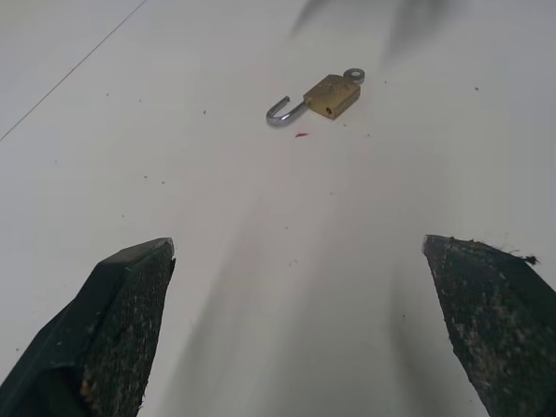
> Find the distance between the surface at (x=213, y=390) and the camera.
The surface at (x=213, y=390) appears at a camera distance of 13.9 centimeters.
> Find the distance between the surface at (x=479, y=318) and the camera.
The surface at (x=479, y=318) appears at a camera distance of 7.7 centimeters.
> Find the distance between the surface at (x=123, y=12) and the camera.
The surface at (x=123, y=12) appears at a camera distance of 37.5 centimeters.
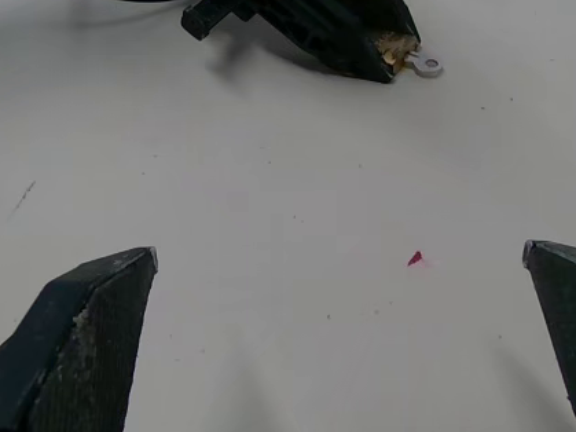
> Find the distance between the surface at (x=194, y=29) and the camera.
The surface at (x=194, y=29) appears at a camera distance of 24.0 centimeters.
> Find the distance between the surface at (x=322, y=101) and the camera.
The surface at (x=322, y=101) appears at a camera distance of 23.9 centimeters.
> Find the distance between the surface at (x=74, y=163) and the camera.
The surface at (x=74, y=163) appears at a camera distance of 23.1 centimeters.
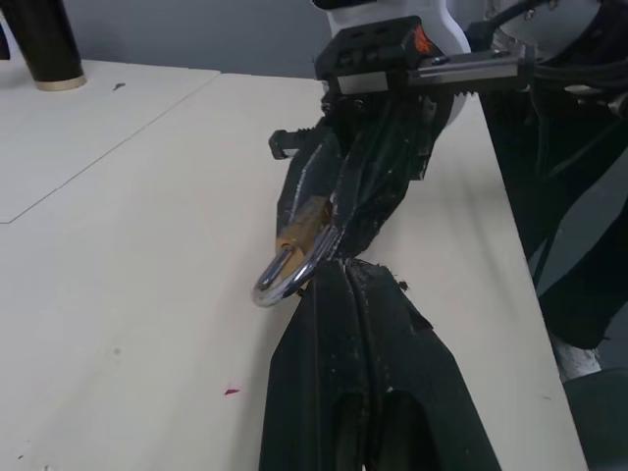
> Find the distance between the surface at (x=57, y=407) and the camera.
The surface at (x=57, y=407) appears at a camera distance of 18.9 centimeters.
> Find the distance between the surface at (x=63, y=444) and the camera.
The surface at (x=63, y=444) appears at a camera distance of 17.5 centimeters.
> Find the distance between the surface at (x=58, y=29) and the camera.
The surface at (x=58, y=29) appears at a camera distance of 52.7 centimeters.
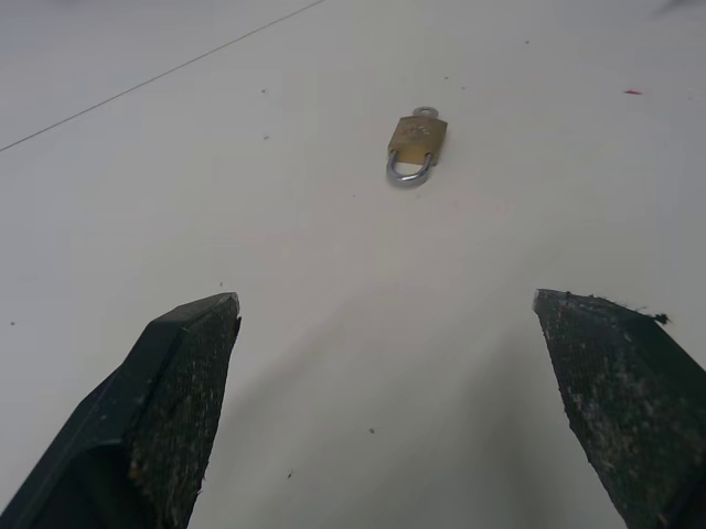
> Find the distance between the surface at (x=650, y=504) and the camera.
The surface at (x=650, y=504) appears at a camera distance of 6.4 centimeters.
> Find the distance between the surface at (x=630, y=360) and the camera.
The surface at (x=630, y=360) appears at a camera distance of 6.7 centimeters.
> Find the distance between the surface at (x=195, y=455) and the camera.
The surface at (x=195, y=455) appears at a camera distance of 7.5 centimeters.
